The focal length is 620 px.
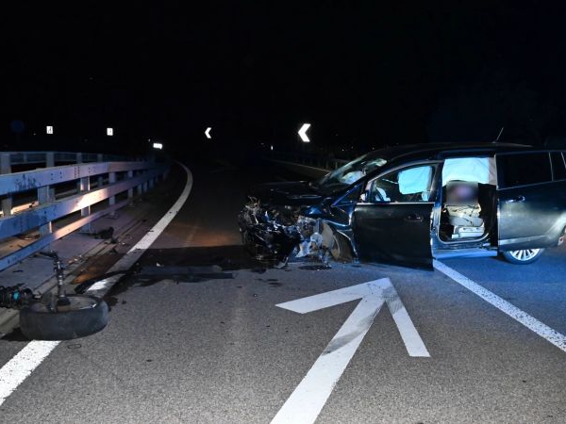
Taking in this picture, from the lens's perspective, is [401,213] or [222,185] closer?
[401,213]

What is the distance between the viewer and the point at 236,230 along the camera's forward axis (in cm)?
1105

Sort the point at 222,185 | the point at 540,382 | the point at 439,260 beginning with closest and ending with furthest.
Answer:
1. the point at 540,382
2. the point at 439,260
3. the point at 222,185

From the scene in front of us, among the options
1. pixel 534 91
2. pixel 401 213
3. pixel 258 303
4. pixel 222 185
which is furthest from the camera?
pixel 534 91

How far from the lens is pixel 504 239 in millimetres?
7796

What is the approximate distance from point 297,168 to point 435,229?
28025 mm

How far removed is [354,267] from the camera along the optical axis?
26.6 ft

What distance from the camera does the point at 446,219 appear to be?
8646 mm

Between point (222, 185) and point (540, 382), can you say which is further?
point (222, 185)

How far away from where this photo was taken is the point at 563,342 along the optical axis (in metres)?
5.08

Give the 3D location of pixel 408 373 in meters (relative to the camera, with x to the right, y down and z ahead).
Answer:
(0.91, 1.17, 4.40)

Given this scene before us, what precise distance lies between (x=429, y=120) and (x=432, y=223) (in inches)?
1694

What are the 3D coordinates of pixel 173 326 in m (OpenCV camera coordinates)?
(-0.96, 1.00, 5.50)

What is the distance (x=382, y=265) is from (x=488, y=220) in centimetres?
153

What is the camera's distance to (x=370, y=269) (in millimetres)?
7931

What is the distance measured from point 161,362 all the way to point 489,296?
373 cm

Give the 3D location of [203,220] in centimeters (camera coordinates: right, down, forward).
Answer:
(-158, 16, 1248)

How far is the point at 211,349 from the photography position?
4912 millimetres

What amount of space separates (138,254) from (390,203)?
141 inches

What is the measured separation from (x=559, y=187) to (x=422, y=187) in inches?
74.0

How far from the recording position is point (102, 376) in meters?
4.37

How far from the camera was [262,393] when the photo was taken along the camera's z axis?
160 inches
